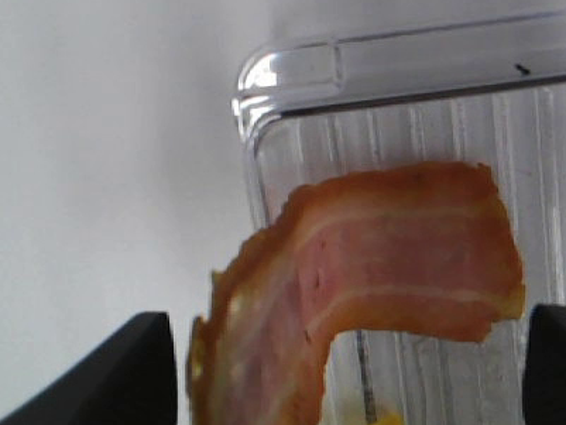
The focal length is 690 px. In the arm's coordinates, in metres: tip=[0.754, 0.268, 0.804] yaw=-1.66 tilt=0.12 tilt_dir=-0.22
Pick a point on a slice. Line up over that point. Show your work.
Slice: pixel (401, 249)
Spot straight below the gripper: (339, 244)
Offset right in the picture ≈ 0.016 m
Offset up in the picture ≈ -0.004 m
Picture right, in the arm's axes = (cos(yaw), sin(yaw)) = (cos(-1.66), sin(-1.66)) = (-0.089, -0.996)
Picture up, in the arm's axes = (-sin(yaw), cos(yaw)) = (0.996, -0.089)
Move = offset right * picture right + offset up * picture up = 0.016 * (-0.089, -0.996) + (-0.004) * (0.996, -0.089) = (-0.005, -0.016) m
Target = tip + move = (0.754, 0.268) + (-0.005, -0.016) = (0.749, 0.252) m
Length of the move = sqrt((-0.005)^2 + (-0.016)^2) = 0.017 m
Lined up before the move (within 0.02 m)? 0.017 < 0.02, so yes
